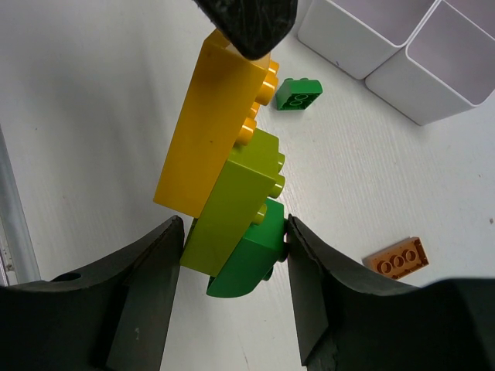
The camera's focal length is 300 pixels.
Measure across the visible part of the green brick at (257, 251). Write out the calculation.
True span ≈ 4.9 cm
Opposite edges: (225, 297), (283, 215)
Span in pixels = √((283 - 225)² + (297 - 215)²) = 100 px
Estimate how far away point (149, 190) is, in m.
0.29
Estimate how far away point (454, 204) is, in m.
0.35
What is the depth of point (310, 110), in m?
0.33
